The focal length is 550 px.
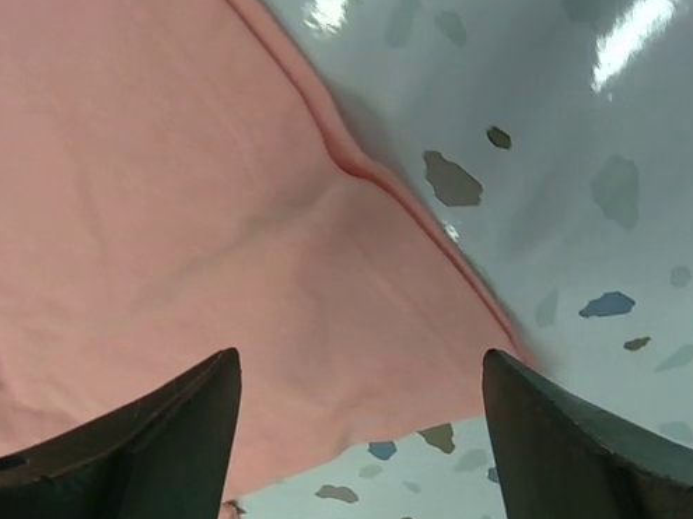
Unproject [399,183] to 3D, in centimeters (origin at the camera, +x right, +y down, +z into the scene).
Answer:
(1.6, -2.2, 16.2)

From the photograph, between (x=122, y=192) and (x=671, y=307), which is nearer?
(x=671, y=307)

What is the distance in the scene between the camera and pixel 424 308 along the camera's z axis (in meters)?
0.181

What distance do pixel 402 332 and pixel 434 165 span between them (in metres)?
0.061

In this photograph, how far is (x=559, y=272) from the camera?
165 millimetres

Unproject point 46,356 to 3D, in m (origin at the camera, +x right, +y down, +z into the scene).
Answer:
(-0.127, 0.041, 0.234)

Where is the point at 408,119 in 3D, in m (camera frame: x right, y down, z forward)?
(0.017, -0.038, 0.152)

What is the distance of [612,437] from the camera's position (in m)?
0.083

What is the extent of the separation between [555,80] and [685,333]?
90 mm

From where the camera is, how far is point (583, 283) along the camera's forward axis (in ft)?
0.541

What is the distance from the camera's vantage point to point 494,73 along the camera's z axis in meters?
0.142

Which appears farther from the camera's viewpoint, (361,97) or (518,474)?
(361,97)

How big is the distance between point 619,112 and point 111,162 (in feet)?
0.491

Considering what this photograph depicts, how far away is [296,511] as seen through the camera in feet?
0.835

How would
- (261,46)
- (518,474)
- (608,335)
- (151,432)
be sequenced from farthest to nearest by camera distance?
(608,335)
(261,46)
(518,474)
(151,432)

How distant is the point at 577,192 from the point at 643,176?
0.017m

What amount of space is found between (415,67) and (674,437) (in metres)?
0.155

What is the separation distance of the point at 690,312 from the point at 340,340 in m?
0.113

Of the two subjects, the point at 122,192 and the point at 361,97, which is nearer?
the point at 361,97

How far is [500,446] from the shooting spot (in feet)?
0.411

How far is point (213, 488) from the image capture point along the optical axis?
11.9 cm

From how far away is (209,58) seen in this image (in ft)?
0.510

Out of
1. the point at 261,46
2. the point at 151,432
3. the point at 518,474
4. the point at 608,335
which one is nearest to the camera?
the point at 151,432
